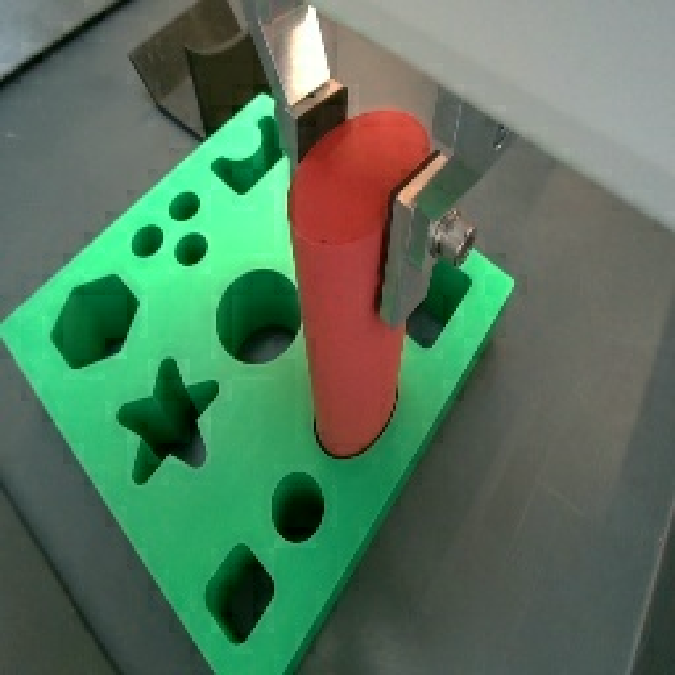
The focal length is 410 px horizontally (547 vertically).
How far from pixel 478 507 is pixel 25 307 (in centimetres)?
30.2

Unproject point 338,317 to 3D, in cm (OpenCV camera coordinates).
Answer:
(0.3, -0.6, 14.1)

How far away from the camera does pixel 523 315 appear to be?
316mm

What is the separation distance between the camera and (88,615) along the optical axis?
0.235 m

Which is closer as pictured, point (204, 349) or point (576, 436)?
point (204, 349)

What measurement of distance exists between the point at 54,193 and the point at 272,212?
0.731 feet

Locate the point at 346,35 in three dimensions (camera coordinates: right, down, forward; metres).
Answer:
(0.019, -0.259, 0.465)

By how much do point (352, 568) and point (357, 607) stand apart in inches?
1.17

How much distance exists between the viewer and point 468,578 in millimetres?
243

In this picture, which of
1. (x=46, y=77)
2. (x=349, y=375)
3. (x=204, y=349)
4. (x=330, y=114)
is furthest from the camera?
(x=46, y=77)

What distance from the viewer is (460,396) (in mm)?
289

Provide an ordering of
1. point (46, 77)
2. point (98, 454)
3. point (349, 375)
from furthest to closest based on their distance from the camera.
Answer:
point (46, 77), point (98, 454), point (349, 375)

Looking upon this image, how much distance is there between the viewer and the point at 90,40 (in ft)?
1.516

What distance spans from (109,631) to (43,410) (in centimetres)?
12.6

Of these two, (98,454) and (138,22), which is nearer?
(98,454)

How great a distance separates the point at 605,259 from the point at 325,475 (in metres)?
0.279

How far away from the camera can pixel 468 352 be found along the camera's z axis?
0.812 ft

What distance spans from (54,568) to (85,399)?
0.267 feet

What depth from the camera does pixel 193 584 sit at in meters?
0.197

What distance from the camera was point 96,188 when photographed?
1.211 feet

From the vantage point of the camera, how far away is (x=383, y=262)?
132 mm

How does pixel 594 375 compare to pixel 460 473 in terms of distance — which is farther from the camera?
pixel 594 375

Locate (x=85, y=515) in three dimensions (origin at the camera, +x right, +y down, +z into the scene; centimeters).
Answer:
(-15.3, 8.2, 25.7)
